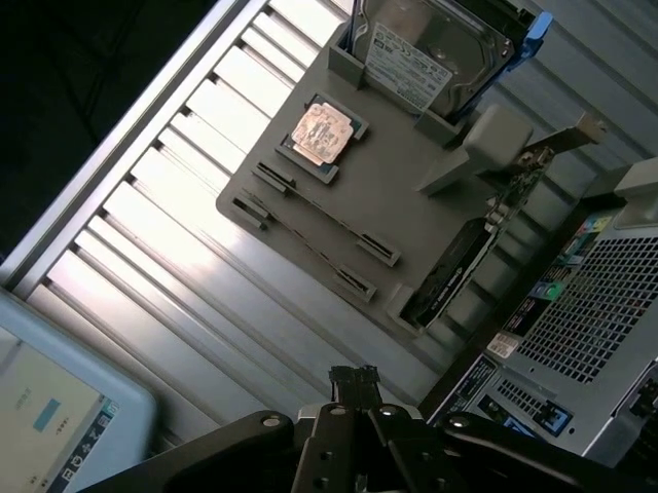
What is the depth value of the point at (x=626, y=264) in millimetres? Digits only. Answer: 269
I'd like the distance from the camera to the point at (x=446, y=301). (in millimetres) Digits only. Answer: 288
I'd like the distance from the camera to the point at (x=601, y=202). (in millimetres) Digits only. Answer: 337
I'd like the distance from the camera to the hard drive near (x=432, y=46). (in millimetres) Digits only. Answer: 254
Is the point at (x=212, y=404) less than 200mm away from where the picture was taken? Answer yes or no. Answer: no
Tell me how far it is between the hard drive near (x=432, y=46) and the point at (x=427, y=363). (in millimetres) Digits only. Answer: 258
